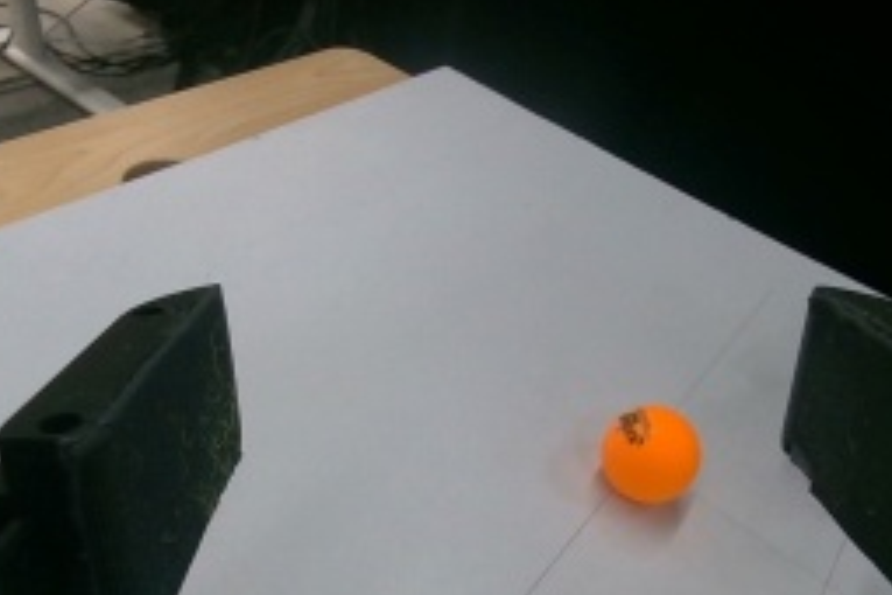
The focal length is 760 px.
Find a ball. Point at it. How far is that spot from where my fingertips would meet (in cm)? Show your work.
Where the fingertips would meet: pixel (498, 366), depth ≈ 10.8 cm
Ball: pixel (652, 453), depth ≈ 29.8 cm
Ahead = object depth - fingertip depth = 29.8 - 10.8 = 19.0 cm
Right of the fingertips ≈ 6.9 cm
Down from the fingertips ≈ 2.6 cm
Straight-line distance = sqrt(ahead^2 + right^2 + down^2) = sqrt(19.0^2 + 6.9^2 + 2.6^2) = 20.4 cm
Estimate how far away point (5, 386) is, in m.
0.30
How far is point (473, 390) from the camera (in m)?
0.35
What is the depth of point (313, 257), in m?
0.39
